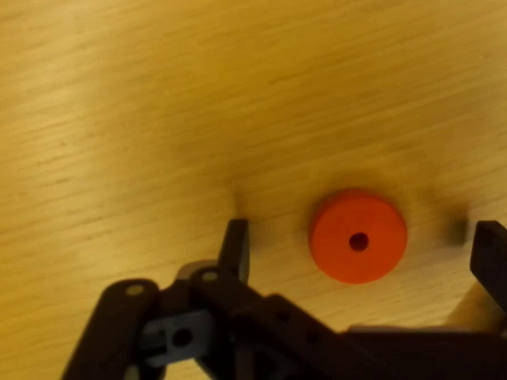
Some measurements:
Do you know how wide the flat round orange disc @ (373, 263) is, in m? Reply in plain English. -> The width of the flat round orange disc @ (373, 263) is 0.036 meters.
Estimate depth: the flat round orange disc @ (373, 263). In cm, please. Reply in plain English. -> From where the picture was taken, the flat round orange disc @ (373, 263) is about 15.7 centimeters away.
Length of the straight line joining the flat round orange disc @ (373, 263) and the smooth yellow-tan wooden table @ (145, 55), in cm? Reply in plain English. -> The flat round orange disc @ (373, 263) and the smooth yellow-tan wooden table @ (145, 55) sit about 11.0 centimeters from each other.
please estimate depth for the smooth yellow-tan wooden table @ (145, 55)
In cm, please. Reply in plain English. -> From where the picture was taken, the smooth yellow-tan wooden table @ (145, 55) is about 14.3 centimeters away.
